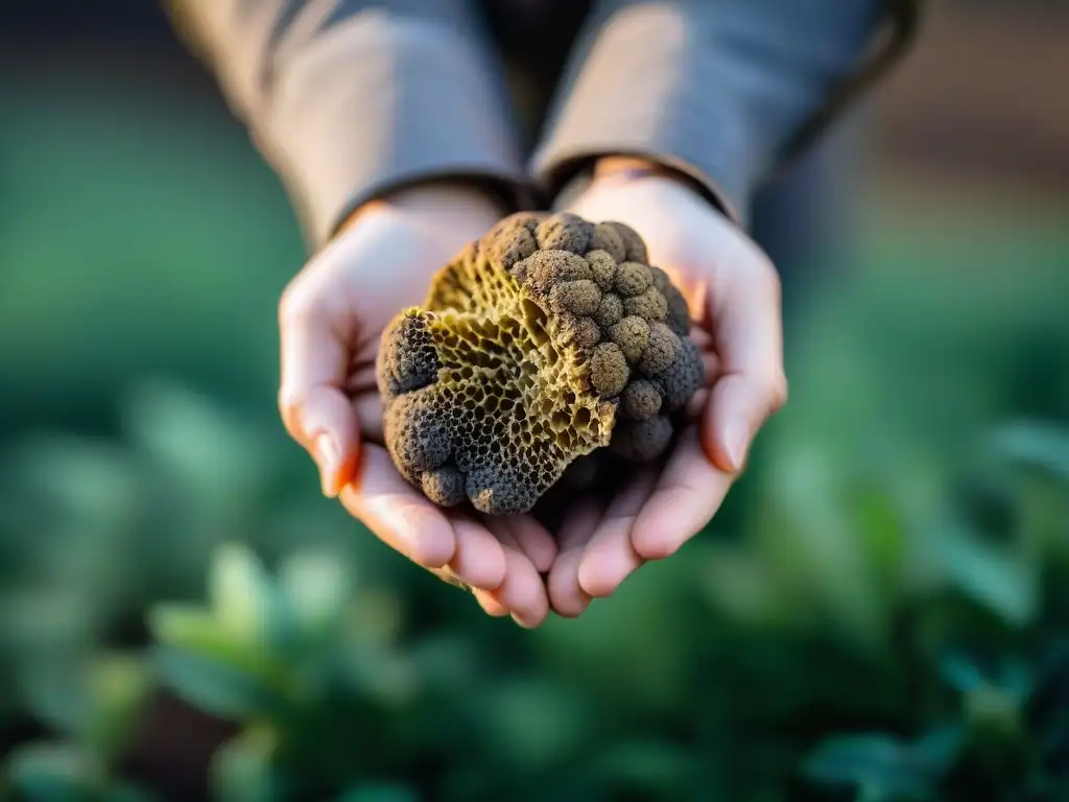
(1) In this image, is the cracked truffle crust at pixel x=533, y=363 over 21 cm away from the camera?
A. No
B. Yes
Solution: B.
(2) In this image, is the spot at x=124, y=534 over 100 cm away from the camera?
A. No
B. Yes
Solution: A.
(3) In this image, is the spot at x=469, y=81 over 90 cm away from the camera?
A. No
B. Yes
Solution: A.
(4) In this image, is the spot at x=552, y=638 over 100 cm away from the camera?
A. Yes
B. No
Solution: B.
